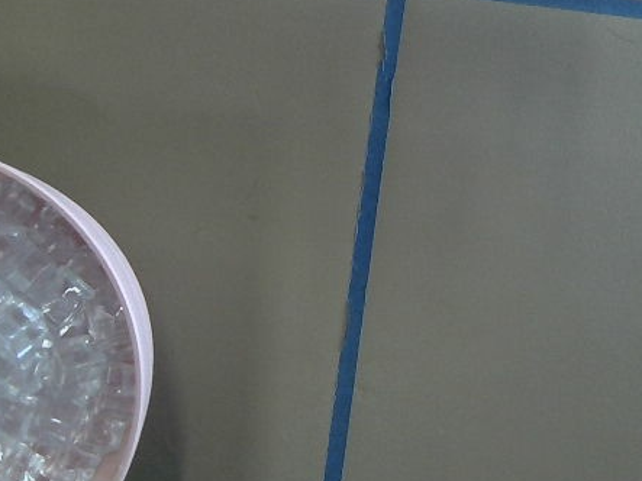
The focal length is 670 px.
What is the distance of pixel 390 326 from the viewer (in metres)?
0.375

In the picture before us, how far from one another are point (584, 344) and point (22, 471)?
29.6 cm

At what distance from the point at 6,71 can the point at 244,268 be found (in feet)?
0.561

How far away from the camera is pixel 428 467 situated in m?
0.381

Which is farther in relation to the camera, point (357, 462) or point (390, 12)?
point (357, 462)

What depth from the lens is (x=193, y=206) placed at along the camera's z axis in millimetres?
376

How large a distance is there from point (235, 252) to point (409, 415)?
133 mm

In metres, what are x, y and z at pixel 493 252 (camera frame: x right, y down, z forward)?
(0.095, 0.007, 0.367)

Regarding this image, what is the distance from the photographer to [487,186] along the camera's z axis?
1.193ft

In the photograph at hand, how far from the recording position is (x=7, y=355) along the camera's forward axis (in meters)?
0.328

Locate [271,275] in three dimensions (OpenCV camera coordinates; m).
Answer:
(-0.027, 0.020, 0.376)

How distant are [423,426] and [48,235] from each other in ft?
0.730

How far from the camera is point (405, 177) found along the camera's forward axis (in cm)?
36.6

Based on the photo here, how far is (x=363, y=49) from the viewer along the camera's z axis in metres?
0.361

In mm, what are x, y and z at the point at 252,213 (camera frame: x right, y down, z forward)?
(-38, -15, 374)

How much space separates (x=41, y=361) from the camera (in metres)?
0.330

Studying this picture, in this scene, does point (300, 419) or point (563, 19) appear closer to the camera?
point (563, 19)

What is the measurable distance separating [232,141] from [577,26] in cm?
19.8

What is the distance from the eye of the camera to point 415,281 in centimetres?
37.1

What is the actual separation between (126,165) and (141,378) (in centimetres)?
13.7
